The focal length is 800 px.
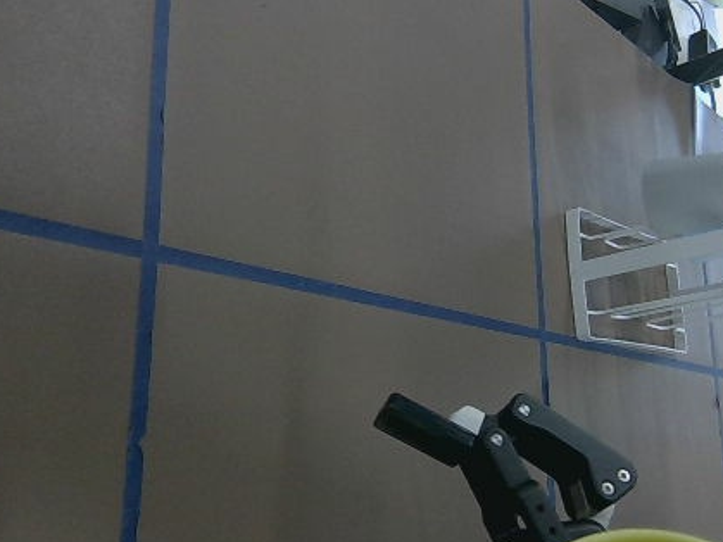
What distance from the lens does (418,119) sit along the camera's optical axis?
0.641 m

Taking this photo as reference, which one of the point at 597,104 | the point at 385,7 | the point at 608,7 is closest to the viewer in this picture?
the point at 385,7

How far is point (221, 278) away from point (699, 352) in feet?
2.315

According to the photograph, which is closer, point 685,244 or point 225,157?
point 225,157

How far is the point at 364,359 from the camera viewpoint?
0.549 meters

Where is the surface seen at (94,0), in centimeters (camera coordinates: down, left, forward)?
(-14.8, 14.6, 45.2)

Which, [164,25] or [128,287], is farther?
[164,25]

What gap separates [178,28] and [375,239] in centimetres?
19.3

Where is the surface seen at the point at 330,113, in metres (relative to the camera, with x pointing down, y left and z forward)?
(-0.111, 0.022, 0.570)

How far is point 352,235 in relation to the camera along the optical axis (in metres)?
0.563

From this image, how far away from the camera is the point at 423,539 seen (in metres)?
0.557

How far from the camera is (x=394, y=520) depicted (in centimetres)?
54.0

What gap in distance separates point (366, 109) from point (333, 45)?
5.1 centimetres

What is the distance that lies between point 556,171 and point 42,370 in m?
0.544

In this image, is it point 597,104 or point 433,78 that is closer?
point 433,78

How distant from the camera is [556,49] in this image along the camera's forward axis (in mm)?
835

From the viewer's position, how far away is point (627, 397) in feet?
2.653

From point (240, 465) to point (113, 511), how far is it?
0.260 feet

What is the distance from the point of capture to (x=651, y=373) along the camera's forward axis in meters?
0.859

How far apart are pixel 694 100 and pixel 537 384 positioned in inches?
24.62

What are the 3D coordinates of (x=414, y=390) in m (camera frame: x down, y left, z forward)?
(0.087, -0.039, 0.580)

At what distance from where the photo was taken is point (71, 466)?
395 mm

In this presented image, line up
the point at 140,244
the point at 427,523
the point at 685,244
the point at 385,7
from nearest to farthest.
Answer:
the point at 140,244
the point at 427,523
the point at 385,7
the point at 685,244
